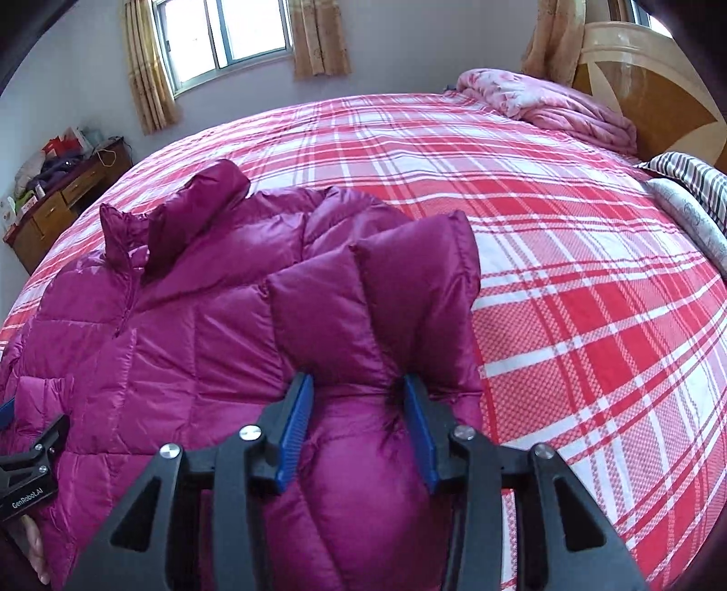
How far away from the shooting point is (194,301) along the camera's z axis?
0.147m

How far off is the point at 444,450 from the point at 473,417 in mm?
32

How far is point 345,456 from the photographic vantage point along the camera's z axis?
0.306ft

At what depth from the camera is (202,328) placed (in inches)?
5.06

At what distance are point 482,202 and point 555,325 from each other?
0.466 ft

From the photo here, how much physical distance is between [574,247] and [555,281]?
0.197 feet

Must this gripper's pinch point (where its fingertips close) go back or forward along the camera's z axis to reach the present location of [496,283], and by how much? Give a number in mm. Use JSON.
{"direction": "forward", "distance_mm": 32}

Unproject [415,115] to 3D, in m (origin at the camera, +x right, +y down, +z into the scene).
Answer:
(0.138, -0.440, 0.508)

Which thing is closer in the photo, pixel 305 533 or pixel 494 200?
pixel 305 533

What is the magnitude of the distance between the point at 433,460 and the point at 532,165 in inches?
15.70

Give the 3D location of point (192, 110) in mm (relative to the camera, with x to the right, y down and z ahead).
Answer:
(-1208, -1485, 1412)

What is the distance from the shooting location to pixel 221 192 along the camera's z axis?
178mm

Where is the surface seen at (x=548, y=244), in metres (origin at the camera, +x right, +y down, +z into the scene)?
(0.156, -0.053, 0.181)

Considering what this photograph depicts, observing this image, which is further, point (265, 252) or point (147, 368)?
point (265, 252)

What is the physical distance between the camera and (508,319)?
0.469 ft

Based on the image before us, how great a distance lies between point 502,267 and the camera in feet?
0.556

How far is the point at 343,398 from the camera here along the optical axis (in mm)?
110

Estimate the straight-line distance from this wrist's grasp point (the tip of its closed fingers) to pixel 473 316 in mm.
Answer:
76

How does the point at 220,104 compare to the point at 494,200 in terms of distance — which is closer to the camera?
the point at 494,200

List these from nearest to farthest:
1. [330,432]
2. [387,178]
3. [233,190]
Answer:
[330,432]
[233,190]
[387,178]

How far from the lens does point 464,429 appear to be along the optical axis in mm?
75

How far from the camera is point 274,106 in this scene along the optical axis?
59.17 inches

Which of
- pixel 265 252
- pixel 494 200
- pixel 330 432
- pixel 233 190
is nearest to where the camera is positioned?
pixel 330 432

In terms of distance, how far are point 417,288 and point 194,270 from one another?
0.142m

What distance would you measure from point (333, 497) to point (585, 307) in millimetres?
184

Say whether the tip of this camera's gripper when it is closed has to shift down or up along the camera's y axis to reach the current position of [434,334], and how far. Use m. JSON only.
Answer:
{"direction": "up", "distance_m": 0.027}

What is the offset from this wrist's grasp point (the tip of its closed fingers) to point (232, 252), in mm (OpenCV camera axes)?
(-78, -73, 33)
